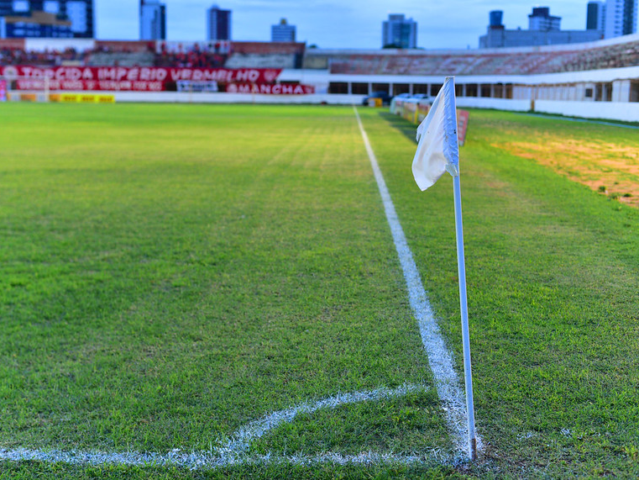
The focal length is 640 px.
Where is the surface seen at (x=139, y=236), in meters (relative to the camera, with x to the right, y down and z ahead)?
(-2.25, -0.04, 8.02)

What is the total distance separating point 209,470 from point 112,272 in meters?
3.84

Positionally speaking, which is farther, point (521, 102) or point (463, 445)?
point (521, 102)

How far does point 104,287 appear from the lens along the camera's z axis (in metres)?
6.01

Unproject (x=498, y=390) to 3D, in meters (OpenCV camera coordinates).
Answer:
(1.04, 0.88, 3.74)

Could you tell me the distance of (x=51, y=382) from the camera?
13.2ft

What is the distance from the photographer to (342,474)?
117 inches

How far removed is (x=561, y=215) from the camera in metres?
9.07

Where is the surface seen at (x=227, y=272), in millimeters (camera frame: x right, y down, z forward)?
(-921, 327, 6399)

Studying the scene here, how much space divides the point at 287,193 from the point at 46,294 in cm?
582

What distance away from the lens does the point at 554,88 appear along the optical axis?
47.9m

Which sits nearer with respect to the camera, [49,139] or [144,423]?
[144,423]

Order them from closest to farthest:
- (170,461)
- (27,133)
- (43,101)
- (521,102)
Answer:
(170,461)
(27,133)
(521,102)
(43,101)

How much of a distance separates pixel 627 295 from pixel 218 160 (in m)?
12.1

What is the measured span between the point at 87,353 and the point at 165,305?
1057mm

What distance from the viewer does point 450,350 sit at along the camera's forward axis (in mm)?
4366

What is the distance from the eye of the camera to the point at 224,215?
9320 mm

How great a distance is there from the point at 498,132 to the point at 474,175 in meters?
15.0

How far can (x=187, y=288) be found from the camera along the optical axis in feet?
19.4

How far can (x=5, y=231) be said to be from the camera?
326 inches

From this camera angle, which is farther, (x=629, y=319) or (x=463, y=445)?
(x=629, y=319)

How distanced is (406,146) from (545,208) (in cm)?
1102

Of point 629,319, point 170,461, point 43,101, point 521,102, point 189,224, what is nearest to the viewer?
point 170,461
